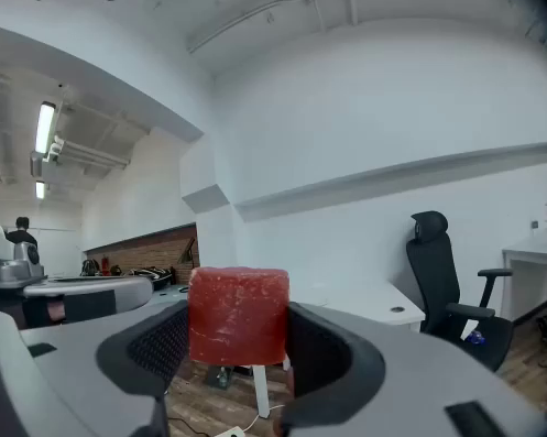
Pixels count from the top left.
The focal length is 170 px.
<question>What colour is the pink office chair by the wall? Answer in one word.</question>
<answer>Black</answer>
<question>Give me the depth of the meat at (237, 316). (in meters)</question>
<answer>The camera depth at the meat at (237, 316) is 0.093 meters.</answer>
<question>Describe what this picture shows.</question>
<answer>A gripper holds a red block-like object in a white-walled room with desks, an office chair and a person in the background.</answer>
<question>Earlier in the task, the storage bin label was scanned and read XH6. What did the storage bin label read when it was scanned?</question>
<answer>The storage bin label read XH6.</answer>
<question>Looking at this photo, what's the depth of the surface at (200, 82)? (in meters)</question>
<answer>Seen from the camera, the surface at (200, 82) lies at a depth of 1.311 meters.</answer>
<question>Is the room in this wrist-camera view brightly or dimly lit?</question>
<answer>Brightly lit</answer>
